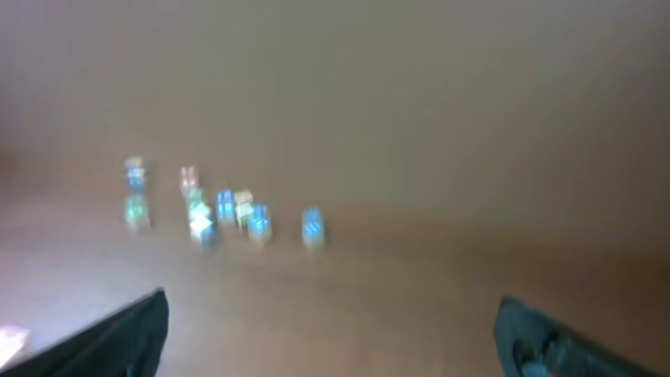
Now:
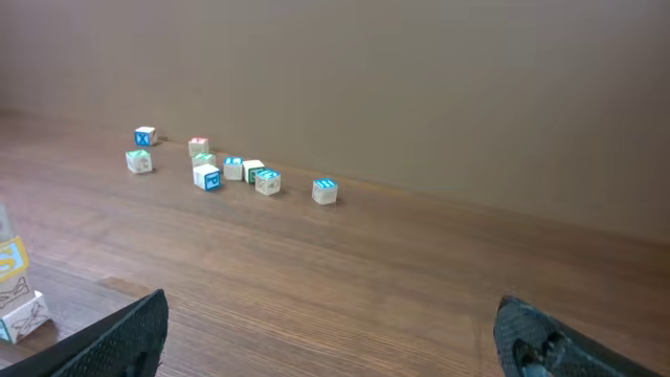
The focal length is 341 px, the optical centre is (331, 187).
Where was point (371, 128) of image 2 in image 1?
[351, 162]
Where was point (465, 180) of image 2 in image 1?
[442, 204]
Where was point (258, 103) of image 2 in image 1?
[240, 142]
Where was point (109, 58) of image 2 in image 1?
[86, 103]
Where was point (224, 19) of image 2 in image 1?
[195, 67]
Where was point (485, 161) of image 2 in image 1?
[460, 189]
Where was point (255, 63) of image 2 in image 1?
[233, 107]
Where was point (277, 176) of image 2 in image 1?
[267, 221]
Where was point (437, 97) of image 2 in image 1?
[411, 135]
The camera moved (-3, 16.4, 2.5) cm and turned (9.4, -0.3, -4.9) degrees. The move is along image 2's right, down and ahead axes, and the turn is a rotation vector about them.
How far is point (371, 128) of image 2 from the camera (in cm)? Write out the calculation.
Same point in image 1: (351, 162)
Lens distortion: small
Without the rotation = (351, 162) rotated by (-9.4, 0.3, 4.9) degrees = (353, 220)
Parallax in y = 220 − 128 = 92 px
Pixels from centre = 220 − 187 = 33 px
Depth = (focal length × move down − pixels from centre × move ahead) / parallax = (341 × 16.4 − 33 × 2.5) / 92 = (5592.4 − 82.5) / 92 = 5509.9 / 92 = 59.9 cm
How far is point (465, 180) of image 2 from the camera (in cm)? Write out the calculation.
Same point in image 1: (442, 204)
Lens distortion: small
Without the rotation = (442, 204) rotated by (-9.4, 0.3, 4.9) degrees = (442, 271)
Parallax in y = 271 − 180 = 91 px
Pixels from centre = 271 − 187 = 84 px
Depth = (focal length × move down − pixels from centre × move ahead) / parallax = (341 × 16.4 − 84 × 2.5) / 91 = (5592.4 − 210) / 91 = 5382.4 / 91 = 59.1 cm
